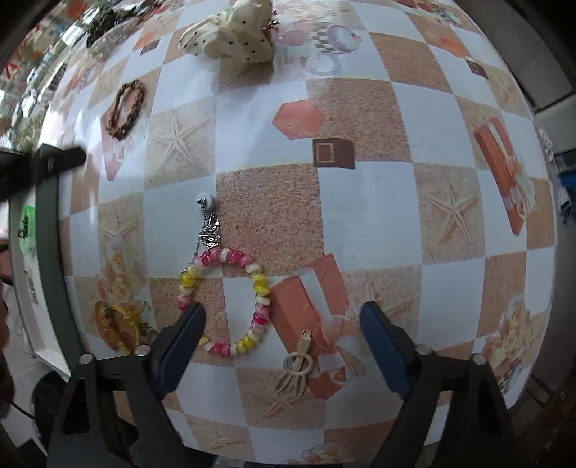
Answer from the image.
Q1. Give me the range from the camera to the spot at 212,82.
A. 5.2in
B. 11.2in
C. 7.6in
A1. A

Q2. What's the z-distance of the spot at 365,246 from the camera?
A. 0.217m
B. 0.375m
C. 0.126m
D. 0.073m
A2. C

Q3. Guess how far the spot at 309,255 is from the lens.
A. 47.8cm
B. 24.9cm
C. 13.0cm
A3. C

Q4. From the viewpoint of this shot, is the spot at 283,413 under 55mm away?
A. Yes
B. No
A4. B

